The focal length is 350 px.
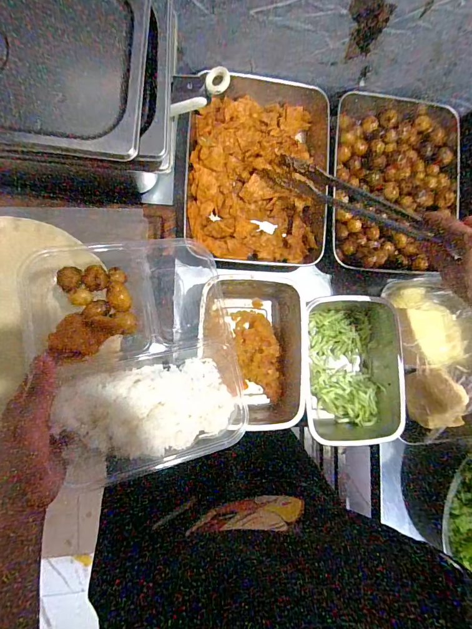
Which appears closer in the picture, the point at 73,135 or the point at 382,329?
the point at 73,135

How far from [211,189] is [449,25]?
32.6 cm

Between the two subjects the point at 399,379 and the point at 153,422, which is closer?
the point at 153,422

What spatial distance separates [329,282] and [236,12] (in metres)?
0.35

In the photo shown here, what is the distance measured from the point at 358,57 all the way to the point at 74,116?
354mm

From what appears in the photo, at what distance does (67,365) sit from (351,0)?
47.1 centimetres

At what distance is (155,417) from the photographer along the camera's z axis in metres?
0.32

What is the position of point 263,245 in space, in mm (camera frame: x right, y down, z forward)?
(39, -99, 502)

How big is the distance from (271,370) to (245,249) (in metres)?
0.17

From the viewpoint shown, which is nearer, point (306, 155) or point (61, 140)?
point (61, 140)

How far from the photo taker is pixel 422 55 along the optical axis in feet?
1.44

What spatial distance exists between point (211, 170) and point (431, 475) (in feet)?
1.71

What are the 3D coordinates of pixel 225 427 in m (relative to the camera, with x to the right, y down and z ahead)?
(-0.010, 0.114, 0.353)

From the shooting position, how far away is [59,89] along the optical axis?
1.173 ft

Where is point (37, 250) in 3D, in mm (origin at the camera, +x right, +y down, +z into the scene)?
(-242, -78, 425)

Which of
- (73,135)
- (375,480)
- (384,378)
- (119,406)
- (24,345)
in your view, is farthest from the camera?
(375,480)

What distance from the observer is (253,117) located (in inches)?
19.98

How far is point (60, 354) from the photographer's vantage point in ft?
1.02

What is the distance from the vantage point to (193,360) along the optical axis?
1.210 feet

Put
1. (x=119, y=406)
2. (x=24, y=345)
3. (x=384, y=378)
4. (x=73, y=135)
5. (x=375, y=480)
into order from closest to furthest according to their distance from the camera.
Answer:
(x=119, y=406)
(x=73, y=135)
(x=24, y=345)
(x=384, y=378)
(x=375, y=480)

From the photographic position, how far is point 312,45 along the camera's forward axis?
1.414 feet

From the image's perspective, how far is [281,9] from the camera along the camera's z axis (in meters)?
0.39

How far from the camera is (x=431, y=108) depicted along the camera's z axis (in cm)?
52.5
